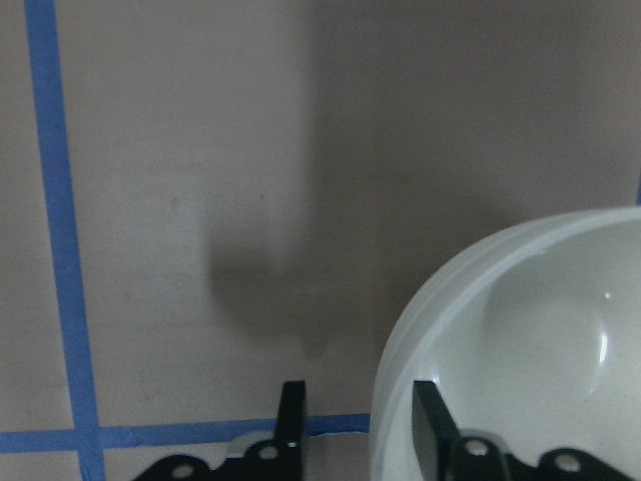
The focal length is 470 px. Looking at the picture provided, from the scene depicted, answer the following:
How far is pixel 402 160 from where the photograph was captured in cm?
19.9

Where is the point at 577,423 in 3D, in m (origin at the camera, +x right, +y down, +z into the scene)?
(0.110, 0.081, 0.206)

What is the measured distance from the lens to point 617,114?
20.5cm

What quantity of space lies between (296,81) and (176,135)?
0.053 m

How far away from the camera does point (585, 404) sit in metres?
0.207

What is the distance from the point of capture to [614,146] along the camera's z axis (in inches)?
8.20

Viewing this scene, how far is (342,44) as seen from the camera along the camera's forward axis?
0.185 m

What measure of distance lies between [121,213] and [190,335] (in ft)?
0.197

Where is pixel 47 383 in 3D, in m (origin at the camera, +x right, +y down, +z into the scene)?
(-0.124, 0.063, 0.205)

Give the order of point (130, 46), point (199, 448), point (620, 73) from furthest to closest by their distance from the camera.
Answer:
point (199, 448) → point (620, 73) → point (130, 46)

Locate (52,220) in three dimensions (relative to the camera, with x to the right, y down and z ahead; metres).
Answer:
(-0.112, -0.007, 0.189)

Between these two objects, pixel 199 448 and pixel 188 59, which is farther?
pixel 199 448

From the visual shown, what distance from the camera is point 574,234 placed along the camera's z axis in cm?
18.6

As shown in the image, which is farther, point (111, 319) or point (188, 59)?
point (111, 319)

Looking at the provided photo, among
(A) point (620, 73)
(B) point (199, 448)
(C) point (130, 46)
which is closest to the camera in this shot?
(C) point (130, 46)

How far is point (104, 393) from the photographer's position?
0.210 meters

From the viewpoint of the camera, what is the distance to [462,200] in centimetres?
20.6

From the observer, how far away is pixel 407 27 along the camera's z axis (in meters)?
0.186

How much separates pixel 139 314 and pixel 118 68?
10.1 cm

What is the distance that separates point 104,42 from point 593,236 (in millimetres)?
206

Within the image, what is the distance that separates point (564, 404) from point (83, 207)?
22.2 cm

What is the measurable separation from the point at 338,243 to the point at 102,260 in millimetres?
99

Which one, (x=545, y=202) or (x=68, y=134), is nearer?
(x=68, y=134)
